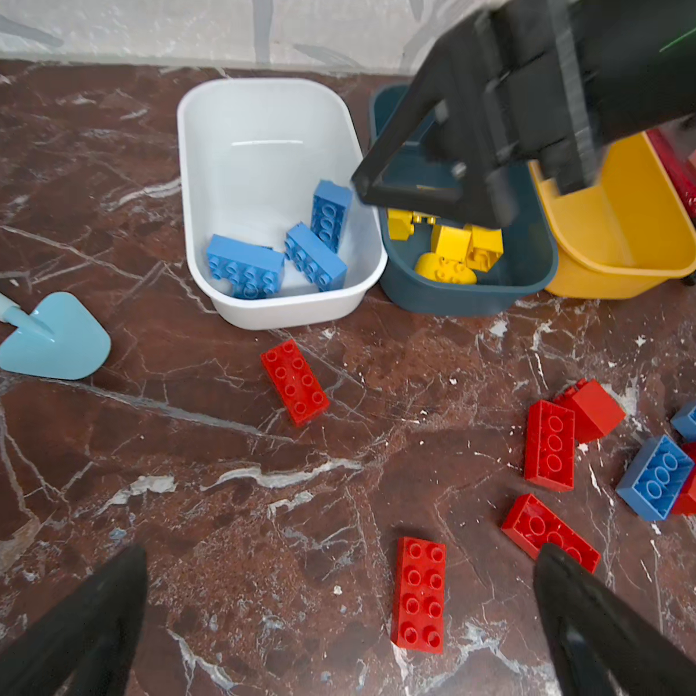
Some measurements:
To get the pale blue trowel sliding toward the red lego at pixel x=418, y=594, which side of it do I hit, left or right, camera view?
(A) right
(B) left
B
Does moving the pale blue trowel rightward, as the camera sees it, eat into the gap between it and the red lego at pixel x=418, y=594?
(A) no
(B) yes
B
